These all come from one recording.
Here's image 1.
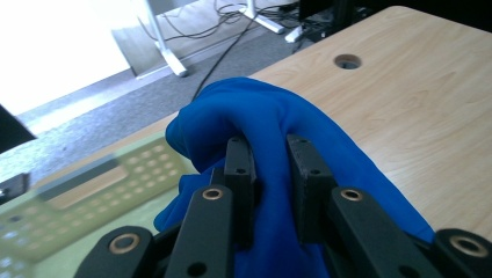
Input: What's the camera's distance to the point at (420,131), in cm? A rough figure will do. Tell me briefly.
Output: Roughly 34 centimetres from the viewpoint.
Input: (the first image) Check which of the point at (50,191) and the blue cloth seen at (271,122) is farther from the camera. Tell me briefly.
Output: The more distant is the point at (50,191).
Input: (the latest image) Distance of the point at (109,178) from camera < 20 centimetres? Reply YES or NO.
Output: NO
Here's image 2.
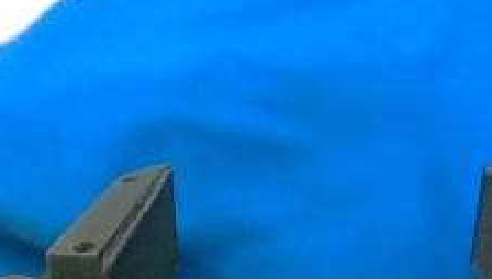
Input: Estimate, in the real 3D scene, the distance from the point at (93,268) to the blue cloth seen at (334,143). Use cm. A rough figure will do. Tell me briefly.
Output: Close to 9 centimetres.
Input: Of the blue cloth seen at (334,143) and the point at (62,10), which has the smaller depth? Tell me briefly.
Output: The blue cloth seen at (334,143), I think.
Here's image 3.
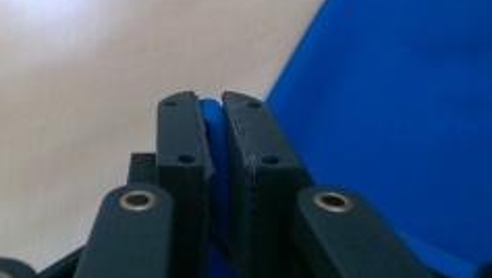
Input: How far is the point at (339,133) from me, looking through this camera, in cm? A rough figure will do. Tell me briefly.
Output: About 17 centimetres.
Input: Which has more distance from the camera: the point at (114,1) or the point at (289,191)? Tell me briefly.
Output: My answer is the point at (114,1).
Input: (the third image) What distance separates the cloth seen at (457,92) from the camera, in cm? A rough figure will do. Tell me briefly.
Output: Roughly 18 centimetres from the viewpoint.
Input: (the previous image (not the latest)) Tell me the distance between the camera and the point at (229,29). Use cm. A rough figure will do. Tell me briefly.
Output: Approximately 17 centimetres.
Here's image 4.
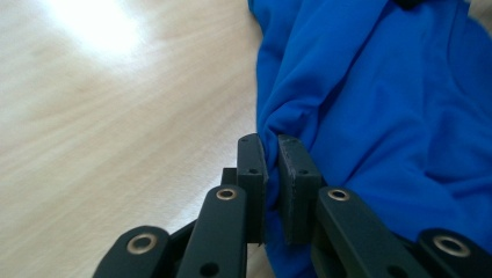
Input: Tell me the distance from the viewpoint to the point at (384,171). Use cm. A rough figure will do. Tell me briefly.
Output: Depth: 10 centimetres.
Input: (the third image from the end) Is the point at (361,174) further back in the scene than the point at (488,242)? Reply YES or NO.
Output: YES
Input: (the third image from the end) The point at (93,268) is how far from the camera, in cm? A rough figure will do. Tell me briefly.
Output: Maybe 7 centimetres.
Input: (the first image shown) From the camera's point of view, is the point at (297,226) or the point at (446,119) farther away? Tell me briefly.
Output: The point at (446,119) is the more distant one.
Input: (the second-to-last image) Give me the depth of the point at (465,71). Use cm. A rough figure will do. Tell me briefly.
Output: Close to 19 centimetres.
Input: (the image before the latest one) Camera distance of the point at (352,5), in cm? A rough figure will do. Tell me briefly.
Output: Maybe 20 centimetres.
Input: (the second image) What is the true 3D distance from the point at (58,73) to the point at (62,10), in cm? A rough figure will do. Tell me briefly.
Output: They're about 3 centimetres apart.
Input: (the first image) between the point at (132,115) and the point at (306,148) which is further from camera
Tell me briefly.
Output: The point at (132,115) is more distant.
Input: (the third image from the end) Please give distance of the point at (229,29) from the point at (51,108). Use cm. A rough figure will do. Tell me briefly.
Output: 6 centimetres
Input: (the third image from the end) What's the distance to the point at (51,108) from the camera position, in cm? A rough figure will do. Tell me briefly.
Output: I'd say 14 centimetres.
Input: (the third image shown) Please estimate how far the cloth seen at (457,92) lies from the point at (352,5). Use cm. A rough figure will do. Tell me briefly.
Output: ~6 centimetres
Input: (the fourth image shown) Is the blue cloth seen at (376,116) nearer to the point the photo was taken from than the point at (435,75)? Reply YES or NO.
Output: YES
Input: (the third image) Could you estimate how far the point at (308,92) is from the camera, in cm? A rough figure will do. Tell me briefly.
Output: Looks like 18 centimetres.
